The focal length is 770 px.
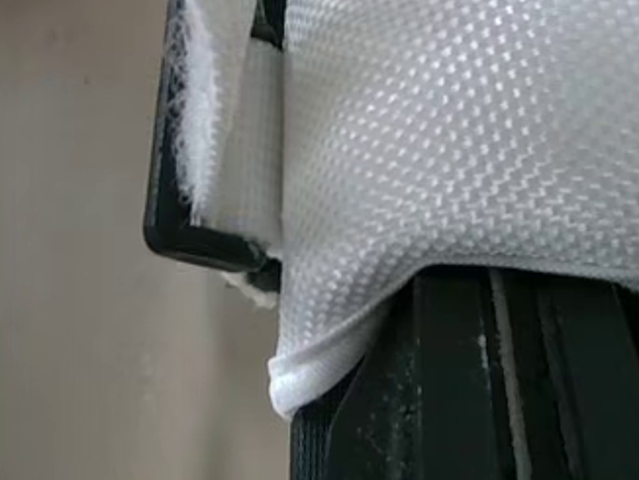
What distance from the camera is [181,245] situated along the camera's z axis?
0.079 m

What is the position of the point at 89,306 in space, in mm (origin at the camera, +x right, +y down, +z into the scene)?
(-44, 13, 159)

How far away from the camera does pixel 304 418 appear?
0.263 feet

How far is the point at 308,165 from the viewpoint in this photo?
3.10 inches

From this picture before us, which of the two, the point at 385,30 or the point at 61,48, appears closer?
the point at 385,30

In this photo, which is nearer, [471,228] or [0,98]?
[471,228]

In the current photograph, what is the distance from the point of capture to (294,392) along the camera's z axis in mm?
80

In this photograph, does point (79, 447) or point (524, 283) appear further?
point (79, 447)

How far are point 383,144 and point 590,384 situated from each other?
0.029 m

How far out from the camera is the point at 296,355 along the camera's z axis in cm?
7.8

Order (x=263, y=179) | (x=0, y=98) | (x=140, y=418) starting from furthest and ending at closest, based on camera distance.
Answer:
1. (x=0, y=98)
2. (x=140, y=418)
3. (x=263, y=179)

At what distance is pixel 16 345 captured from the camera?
6.39 inches

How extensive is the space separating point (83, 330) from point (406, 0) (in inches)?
4.28

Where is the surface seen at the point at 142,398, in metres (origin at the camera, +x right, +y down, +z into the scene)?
(-0.030, 0.027, 0.143)

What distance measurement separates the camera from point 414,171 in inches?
2.76

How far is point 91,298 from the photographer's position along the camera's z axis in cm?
16.0

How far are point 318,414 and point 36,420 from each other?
9.0 centimetres

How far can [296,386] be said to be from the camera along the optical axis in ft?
0.260

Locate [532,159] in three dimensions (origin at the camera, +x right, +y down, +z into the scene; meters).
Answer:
(0.019, -0.007, 0.066)

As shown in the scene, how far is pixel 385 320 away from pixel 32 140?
14.5 centimetres

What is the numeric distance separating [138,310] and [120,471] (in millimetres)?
30

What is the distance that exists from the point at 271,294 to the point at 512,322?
30 mm

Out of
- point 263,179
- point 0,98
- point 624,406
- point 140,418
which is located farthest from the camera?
point 0,98
